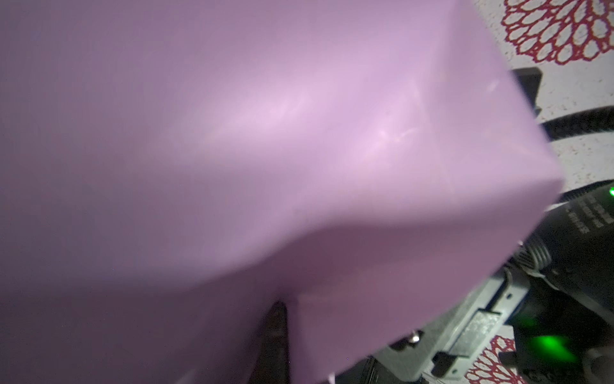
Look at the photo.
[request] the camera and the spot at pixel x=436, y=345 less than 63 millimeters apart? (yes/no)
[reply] No.
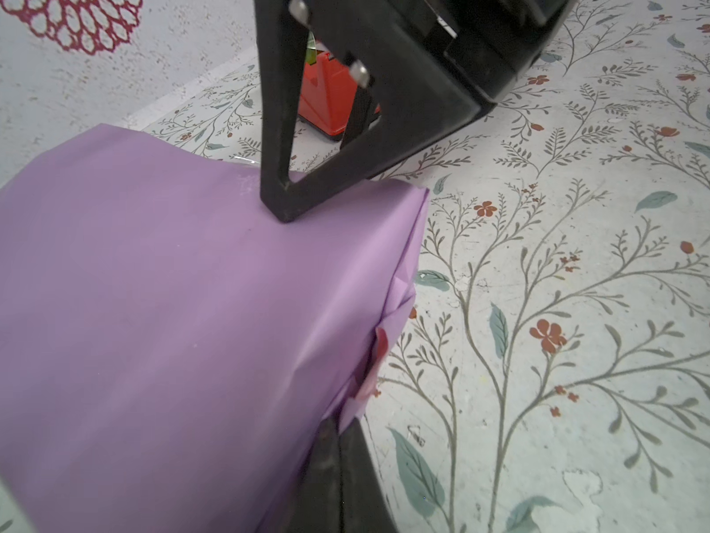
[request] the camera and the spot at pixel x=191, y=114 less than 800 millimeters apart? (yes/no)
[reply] Yes.
